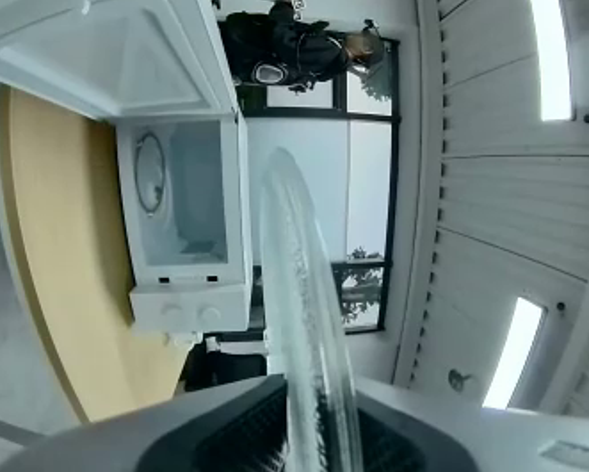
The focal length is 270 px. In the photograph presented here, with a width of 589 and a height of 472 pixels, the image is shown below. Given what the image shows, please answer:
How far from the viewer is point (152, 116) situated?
0.416 metres

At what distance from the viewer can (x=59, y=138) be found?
29.5 cm

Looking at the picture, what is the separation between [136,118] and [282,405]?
50.4 cm

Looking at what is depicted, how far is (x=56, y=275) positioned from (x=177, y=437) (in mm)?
372

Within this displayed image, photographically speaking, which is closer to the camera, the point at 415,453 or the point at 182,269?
the point at 415,453

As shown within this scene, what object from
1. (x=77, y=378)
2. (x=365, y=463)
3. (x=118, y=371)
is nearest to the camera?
(x=365, y=463)

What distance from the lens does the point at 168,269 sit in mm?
501

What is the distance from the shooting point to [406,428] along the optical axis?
63 millimetres

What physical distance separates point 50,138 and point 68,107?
0.194 feet

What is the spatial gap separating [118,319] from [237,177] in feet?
1.170

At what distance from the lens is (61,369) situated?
272 mm

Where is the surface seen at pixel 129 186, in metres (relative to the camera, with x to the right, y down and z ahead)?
(-0.313, -0.097, 0.457)

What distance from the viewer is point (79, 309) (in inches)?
13.09

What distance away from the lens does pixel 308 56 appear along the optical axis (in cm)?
140.9

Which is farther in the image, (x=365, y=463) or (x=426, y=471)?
(x=365, y=463)

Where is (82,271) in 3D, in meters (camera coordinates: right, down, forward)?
(-0.332, 0.053, 0.353)

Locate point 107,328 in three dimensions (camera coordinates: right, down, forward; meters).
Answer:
(-0.333, 0.163, 0.403)

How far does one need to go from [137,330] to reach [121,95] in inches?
17.35

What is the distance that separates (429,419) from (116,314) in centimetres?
54.3

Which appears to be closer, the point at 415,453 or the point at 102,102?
the point at 415,453

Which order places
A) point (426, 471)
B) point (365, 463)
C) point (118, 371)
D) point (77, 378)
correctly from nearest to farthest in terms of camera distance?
1. point (426, 471)
2. point (365, 463)
3. point (77, 378)
4. point (118, 371)

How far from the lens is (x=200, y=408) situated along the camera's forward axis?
0.074 m

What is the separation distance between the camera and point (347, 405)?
82 mm
